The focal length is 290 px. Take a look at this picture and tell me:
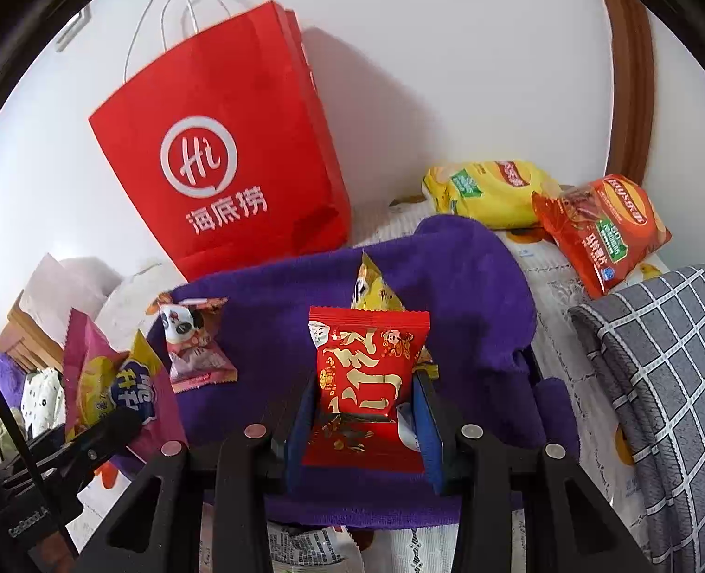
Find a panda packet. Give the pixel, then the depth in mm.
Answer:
(191, 346), 199 mm

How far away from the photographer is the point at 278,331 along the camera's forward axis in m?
0.241

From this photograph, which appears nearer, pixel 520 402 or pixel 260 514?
pixel 260 514

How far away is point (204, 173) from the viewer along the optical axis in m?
0.231

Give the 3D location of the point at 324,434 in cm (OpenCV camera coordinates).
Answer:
(-1.1, 5.7, 10.0)

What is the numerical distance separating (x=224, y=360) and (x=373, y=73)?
0.340 m

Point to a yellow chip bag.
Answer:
[488, 193]

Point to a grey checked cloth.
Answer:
(660,383)

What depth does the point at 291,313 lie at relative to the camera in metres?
0.252

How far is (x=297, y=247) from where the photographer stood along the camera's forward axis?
0.302 meters

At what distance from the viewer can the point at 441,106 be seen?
29.3 centimetres

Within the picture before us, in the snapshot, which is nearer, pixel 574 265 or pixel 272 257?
pixel 574 265

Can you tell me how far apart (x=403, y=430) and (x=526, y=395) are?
7.9 cm

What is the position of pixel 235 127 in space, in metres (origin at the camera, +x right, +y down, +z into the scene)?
(-0.101, -0.138, 0.204)

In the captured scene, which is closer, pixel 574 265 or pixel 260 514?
pixel 260 514

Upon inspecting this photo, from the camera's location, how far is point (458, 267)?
8.76 inches

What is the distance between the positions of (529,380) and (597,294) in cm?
12.5

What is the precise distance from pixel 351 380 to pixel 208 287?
231mm

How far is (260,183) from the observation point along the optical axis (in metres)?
0.246

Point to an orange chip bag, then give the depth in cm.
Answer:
(599, 230), 18.2 cm

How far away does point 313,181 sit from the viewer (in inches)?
9.88
